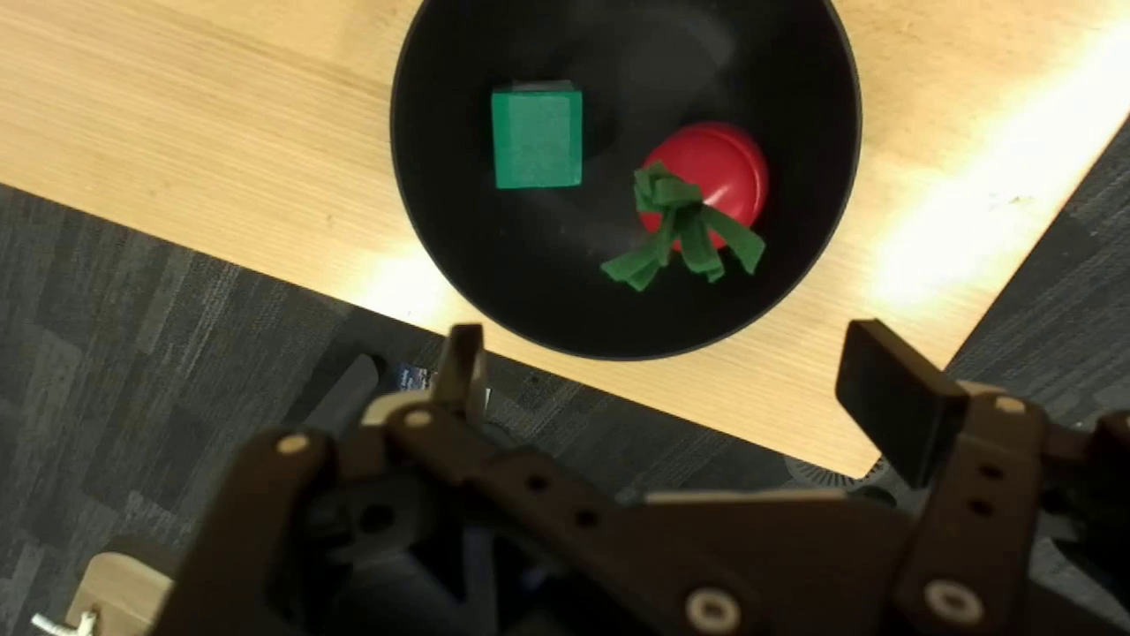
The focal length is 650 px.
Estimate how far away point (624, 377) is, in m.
0.359
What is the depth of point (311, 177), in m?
0.333
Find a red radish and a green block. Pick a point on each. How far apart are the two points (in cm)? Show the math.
Red radish: at (711, 155), depth ≈ 25.1 cm
Green block: at (535, 109), depth ≈ 26.7 cm
Offset across the image ≈ 7.3 cm
Depth offset = 26.7 - 25.1 = 1.6 cm
Straight-line distance = sqrt(offset across the image^2 + depth offset^2) = sqrt(7.3^2 + 1.6^2) = 7.5 cm
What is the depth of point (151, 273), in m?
1.480
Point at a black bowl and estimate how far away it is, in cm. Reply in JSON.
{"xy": [676, 63], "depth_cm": 27.8}
